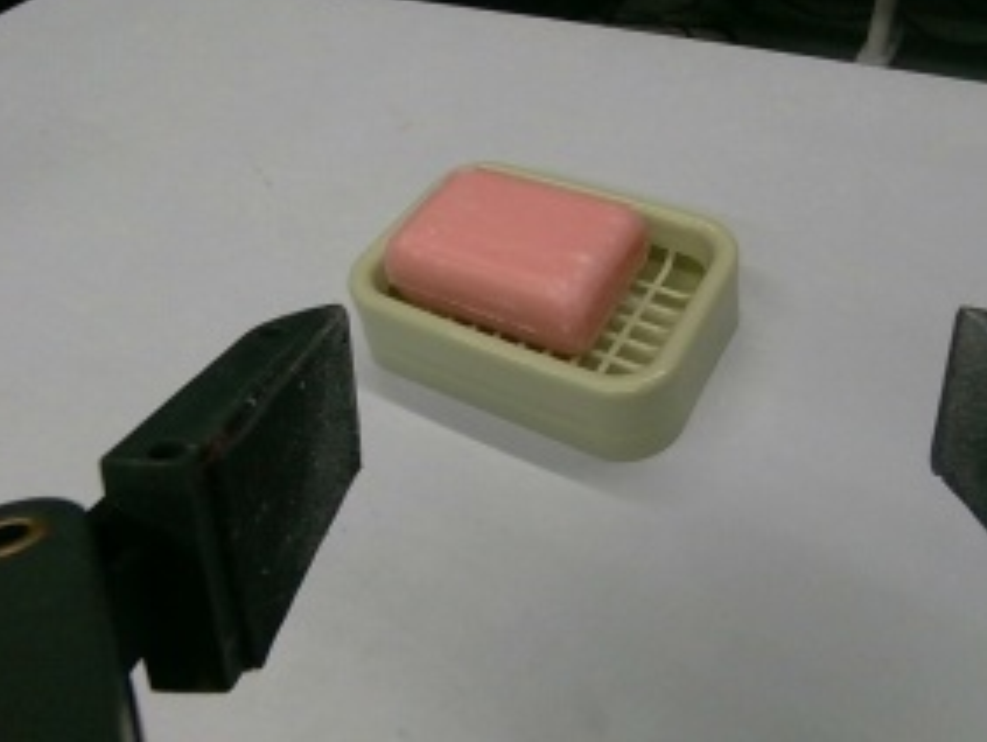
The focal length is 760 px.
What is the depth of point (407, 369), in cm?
26.6
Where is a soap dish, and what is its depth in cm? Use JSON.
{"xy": [607, 400], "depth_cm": 22.1}
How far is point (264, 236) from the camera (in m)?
0.333
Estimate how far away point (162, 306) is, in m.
0.309
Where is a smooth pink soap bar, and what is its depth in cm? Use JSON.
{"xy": [516, 253], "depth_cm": 24.4}
